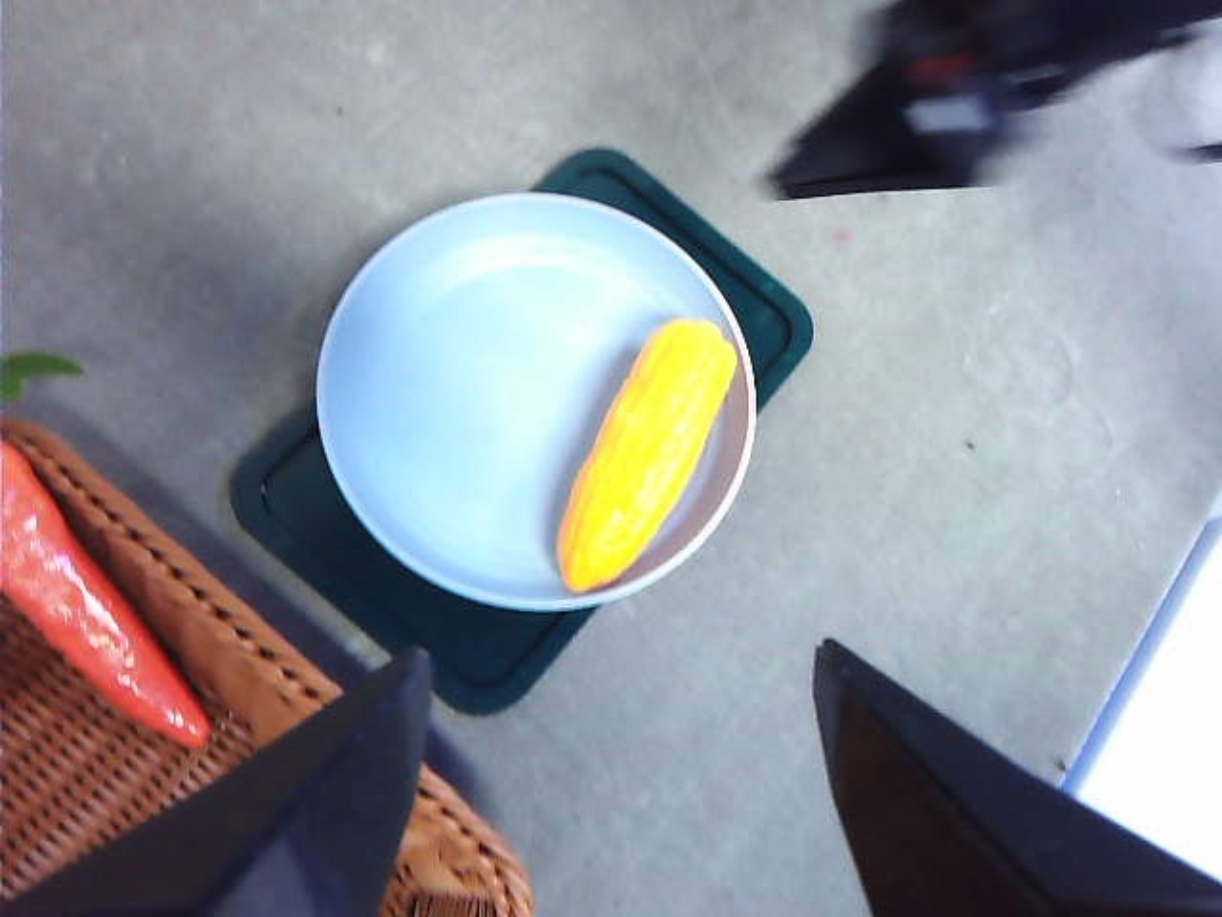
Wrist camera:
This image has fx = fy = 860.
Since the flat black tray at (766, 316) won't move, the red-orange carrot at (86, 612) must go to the right in the image to meet it.
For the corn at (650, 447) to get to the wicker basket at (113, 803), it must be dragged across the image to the left.
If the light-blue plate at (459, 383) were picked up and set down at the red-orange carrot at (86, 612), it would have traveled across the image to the left.
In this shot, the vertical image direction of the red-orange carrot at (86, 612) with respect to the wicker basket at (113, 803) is up.
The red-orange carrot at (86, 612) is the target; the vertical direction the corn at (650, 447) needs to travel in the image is down.
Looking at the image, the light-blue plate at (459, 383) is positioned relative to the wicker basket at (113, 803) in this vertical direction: up.
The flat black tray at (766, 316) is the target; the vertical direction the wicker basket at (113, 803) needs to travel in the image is up.
